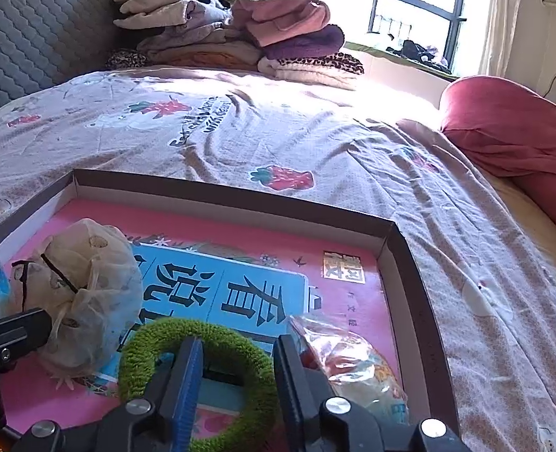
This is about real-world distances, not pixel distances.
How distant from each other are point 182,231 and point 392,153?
37.9cm

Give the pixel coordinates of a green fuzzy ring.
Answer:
[200, 394]

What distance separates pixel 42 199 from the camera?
22.1 centimetres

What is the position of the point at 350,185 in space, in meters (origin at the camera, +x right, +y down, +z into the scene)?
(0.088, -0.050, 0.380)

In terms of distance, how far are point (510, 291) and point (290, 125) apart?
1.333 feet

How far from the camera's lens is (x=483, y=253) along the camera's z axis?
0.316 m

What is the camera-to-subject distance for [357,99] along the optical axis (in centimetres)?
83.5

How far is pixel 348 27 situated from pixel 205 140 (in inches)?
121.61

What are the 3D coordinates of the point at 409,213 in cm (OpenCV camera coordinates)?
(15.4, -1.7, 35.2)

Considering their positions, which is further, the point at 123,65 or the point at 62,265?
the point at 123,65

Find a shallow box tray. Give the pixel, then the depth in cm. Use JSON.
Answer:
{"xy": [234, 193], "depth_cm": 26.7}

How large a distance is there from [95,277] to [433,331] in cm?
18.8

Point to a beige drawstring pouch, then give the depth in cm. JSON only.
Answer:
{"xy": [88, 295], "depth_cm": 13.1}

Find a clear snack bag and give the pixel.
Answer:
(353, 373)

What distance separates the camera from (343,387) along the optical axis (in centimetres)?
10.3

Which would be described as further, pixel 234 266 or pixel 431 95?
pixel 431 95

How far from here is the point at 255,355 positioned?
142mm

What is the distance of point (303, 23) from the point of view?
95.1cm

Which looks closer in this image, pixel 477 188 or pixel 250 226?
pixel 250 226

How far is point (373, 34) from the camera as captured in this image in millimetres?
2519

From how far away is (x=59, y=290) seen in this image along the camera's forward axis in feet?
0.421
